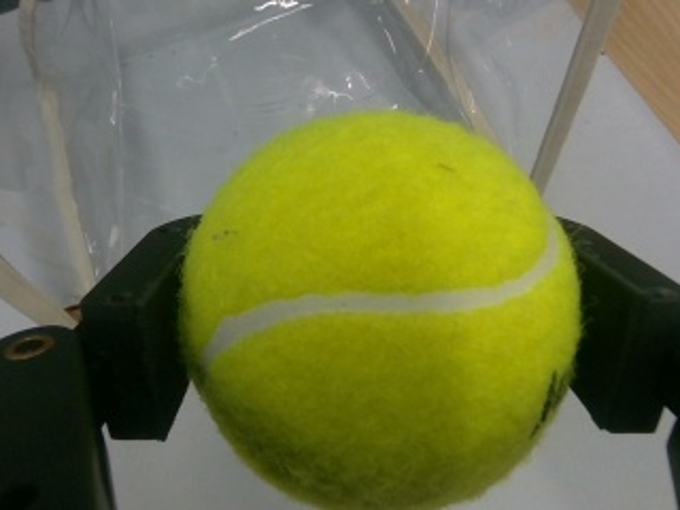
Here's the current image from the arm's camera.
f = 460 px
Question: Tell me the distance from the viewpoint to pixel column 370, row 217.
[a] 24 centimeters
[b] 12 centimeters
[c] 3 centimeters
[d] 6 centimeters
Answer: [d] 6 centimeters

Question: Compare pixel column 466, row 47 with pixel column 396, row 151: which one is closer to the camera?
[a] pixel column 396, row 151
[b] pixel column 466, row 47
Answer: [a] pixel column 396, row 151

Question: Which is at less depth: pixel column 49, row 275 or pixel column 500, row 343?
[a] pixel column 500, row 343
[b] pixel column 49, row 275
Answer: [a] pixel column 500, row 343

Question: Is pixel column 413, row 66 at a shallower depth than pixel column 336, row 489?
[a] No
[b] Yes
Answer: [a] No

Question: Find the distance between pixel column 413, row 66 and pixel column 466, row 47. Round it.
Answer: 4 centimeters

